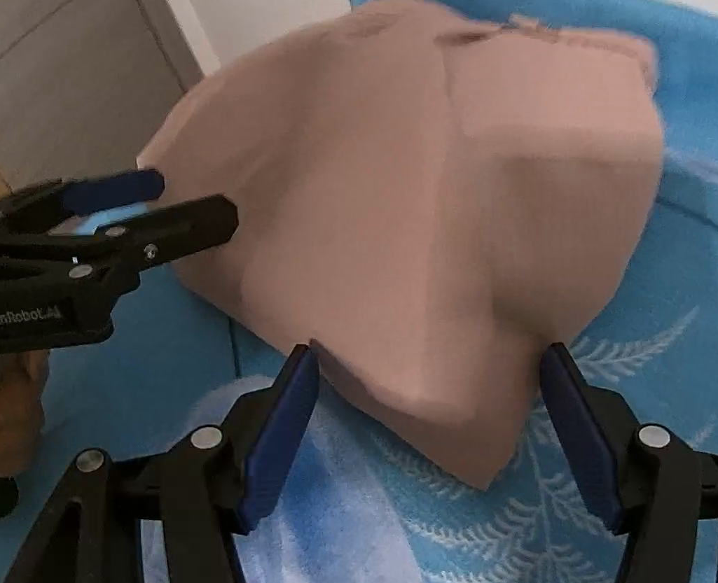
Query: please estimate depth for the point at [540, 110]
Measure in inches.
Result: Roughly 5.1 inches.
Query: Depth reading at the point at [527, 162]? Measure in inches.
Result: Roughly 4.7 inches.
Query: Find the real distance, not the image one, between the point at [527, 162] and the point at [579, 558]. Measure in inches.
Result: Roughly 4.6 inches.
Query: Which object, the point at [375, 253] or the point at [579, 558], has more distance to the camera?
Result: The point at [375, 253].
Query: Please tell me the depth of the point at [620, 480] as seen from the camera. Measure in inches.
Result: Roughly 2.5 inches.
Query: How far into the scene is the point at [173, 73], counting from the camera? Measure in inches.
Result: Roughly 42.8 inches.
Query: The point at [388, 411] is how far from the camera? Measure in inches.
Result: Roughly 4.6 inches.
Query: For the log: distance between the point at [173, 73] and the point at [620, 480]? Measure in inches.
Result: Roughly 53.5 inches.
